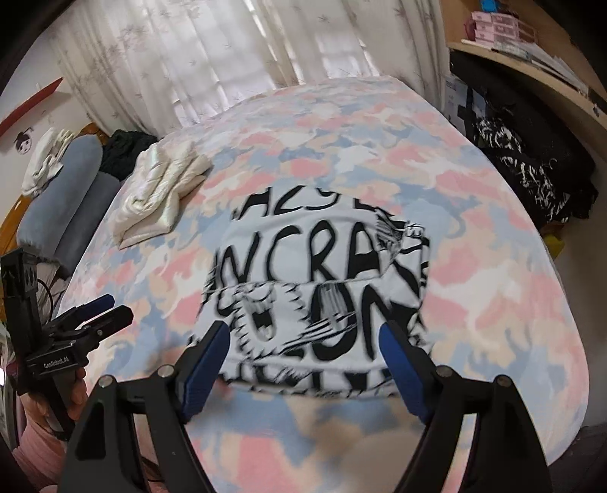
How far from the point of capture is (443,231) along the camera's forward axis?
307 mm

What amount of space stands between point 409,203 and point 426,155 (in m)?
0.163

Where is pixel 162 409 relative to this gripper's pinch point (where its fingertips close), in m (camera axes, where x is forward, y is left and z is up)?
(-0.076, 0.046, -0.010)

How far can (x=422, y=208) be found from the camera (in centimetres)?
34.2

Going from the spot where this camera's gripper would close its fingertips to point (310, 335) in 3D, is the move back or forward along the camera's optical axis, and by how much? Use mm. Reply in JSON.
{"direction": "forward", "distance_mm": 116}

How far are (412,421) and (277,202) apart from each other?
34.6 cm

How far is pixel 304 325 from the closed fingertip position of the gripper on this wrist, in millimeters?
128

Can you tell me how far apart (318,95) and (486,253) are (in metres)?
0.859

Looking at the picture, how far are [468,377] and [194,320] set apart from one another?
38.4 cm

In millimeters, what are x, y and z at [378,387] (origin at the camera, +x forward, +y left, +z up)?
(195, -73, -121)

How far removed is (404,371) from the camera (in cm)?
8.0

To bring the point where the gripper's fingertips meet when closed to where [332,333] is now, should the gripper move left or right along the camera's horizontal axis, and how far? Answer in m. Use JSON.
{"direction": "right", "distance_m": 0.031}

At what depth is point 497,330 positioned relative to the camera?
0.662 ft

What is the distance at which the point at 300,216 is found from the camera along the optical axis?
31.9 centimetres

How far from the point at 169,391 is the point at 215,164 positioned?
0.712m

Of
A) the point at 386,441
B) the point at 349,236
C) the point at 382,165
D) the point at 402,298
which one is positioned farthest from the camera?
the point at 382,165

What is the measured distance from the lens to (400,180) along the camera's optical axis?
39.4cm

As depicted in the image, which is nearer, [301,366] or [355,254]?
[301,366]

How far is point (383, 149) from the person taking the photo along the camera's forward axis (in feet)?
1.512

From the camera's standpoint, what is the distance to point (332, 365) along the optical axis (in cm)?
21.5

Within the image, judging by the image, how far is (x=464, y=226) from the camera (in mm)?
299

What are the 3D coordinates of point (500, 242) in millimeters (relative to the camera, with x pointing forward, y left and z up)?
(262, -303, 29)

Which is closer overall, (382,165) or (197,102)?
(382,165)

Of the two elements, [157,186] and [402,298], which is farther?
[157,186]

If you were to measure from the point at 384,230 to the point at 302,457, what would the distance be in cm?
29.5

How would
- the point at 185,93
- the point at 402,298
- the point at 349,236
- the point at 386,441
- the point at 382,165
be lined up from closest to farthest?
the point at 386,441
the point at 402,298
the point at 349,236
the point at 382,165
the point at 185,93

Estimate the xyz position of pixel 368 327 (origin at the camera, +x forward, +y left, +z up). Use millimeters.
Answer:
(234, -69, -70)
